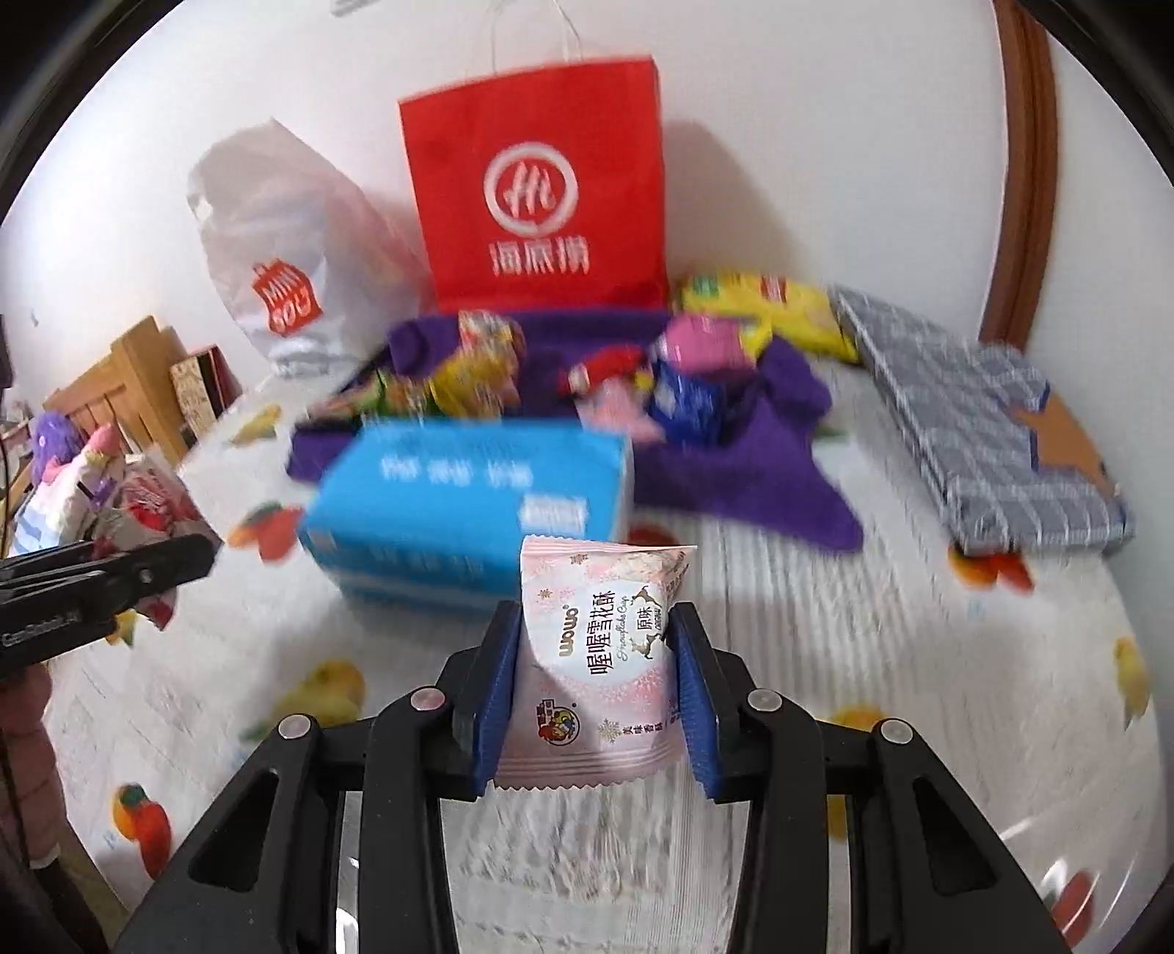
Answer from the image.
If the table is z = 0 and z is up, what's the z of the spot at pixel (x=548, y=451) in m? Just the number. 0.059
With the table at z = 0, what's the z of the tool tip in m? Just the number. 0.069
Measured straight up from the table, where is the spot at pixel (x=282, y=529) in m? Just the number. 0.000
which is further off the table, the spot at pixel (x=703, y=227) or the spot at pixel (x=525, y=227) spot at pixel (x=525, y=227)
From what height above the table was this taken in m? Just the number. 0.186
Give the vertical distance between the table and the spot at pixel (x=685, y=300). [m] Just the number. 0.038
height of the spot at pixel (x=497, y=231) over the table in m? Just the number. 0.115
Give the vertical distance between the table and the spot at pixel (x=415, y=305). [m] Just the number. 0.045
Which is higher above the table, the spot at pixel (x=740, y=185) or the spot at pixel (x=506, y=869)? spot at pixel (x=740, y=185)
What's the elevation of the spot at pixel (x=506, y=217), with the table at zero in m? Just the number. 0.128
